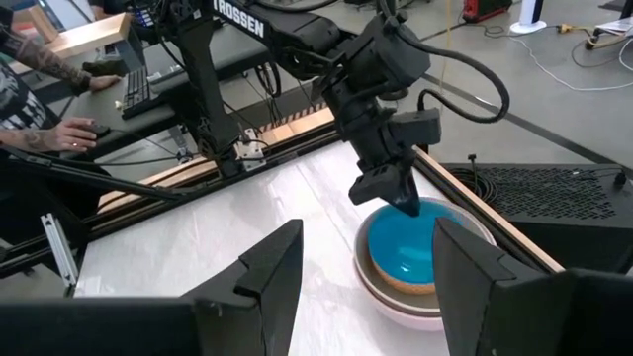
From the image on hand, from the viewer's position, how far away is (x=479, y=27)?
3.338 meters

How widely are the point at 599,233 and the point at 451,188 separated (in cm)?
47.7

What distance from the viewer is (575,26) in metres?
2.851

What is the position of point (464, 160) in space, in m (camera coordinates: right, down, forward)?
(0.859, -0.110, 1.895)

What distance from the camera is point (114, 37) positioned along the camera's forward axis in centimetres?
192.1

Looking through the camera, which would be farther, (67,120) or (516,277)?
(67,120)

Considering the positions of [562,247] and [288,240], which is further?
[562,247]

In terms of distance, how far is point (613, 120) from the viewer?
188.3 centimetres

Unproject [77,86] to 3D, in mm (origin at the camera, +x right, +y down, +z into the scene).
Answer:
(-1032, -396, 1356)

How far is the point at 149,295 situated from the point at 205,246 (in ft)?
0.419

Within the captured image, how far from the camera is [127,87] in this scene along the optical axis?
4.082 ft

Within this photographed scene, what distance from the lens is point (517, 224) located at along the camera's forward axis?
0.826m

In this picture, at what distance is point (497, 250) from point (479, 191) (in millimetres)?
903

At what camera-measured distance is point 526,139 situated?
1.916m

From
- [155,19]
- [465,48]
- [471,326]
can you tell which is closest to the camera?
[471,326]

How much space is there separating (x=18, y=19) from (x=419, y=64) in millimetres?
2712

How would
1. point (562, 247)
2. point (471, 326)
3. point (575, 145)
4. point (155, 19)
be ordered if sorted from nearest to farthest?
point (471, 326) → point (155, 19) → point (562, 247) → point (575, 145)

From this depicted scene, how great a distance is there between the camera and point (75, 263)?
0.689 m

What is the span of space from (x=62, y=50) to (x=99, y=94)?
85.1 centimetres

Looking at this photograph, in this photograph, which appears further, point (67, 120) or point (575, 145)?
point (575, 145)

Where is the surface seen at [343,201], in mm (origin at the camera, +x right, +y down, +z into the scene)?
(50, 45, 657)

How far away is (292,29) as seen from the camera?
38.6 centimetres

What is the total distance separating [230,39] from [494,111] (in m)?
1.815
